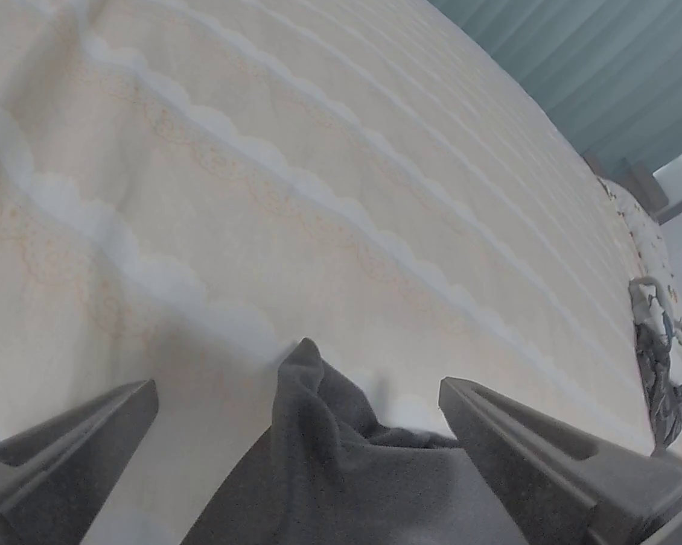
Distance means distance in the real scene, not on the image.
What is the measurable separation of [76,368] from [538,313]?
0.978 ft

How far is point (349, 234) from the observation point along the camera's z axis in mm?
152

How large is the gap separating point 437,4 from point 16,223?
5.122ft

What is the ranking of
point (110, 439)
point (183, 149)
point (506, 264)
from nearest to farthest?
point (110, 439) < point (183, 149) < point (506, 264)

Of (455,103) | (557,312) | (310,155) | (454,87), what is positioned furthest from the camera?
(454,87)

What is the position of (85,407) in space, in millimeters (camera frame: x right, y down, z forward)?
(-63, 37, 61)

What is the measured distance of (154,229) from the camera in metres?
0.097

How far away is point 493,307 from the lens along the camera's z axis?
20.5 cm

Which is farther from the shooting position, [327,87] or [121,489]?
[327,87]

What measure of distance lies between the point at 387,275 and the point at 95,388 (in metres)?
0.130

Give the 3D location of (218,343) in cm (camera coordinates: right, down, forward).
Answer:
(-4.0, 2.4, 9.8)

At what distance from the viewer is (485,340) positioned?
0.187 m

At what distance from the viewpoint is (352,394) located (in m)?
0.119

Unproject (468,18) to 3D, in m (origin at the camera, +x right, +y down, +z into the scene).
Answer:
(0.584, -1.049, 1.043)

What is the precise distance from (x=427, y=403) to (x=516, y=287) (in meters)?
0.144

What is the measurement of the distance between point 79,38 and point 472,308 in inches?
10.45

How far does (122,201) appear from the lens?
0.302 feet

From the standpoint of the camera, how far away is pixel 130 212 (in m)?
0.093

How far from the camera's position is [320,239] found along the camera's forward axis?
0.141 metres

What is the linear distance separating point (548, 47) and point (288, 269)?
5.303ft

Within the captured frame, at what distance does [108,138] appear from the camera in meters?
0.095

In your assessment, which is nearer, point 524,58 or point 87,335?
point 87,335

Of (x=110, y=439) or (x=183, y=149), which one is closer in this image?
(x=110, y=439)
